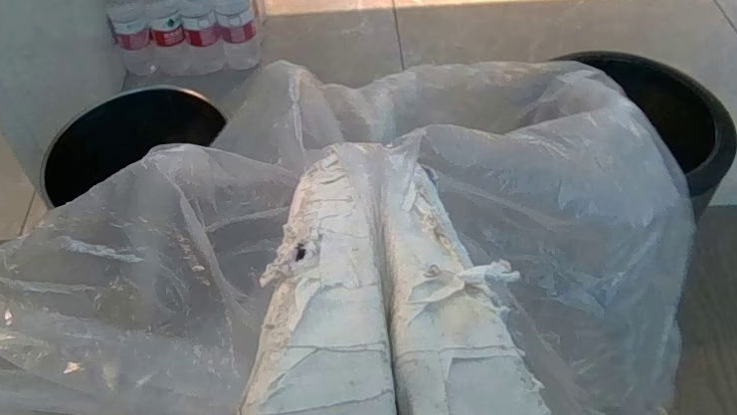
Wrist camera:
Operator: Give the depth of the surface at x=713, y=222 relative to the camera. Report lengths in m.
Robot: 0.954 m.
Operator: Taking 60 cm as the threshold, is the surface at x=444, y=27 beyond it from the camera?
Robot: Yes.
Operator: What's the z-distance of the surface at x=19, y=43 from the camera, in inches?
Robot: 30.5 in.
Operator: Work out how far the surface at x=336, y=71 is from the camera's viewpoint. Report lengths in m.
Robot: 1.171 m.
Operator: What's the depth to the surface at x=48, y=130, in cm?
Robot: 84.5 cm.
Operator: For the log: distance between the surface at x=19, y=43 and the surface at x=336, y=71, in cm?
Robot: 55.2 cm.
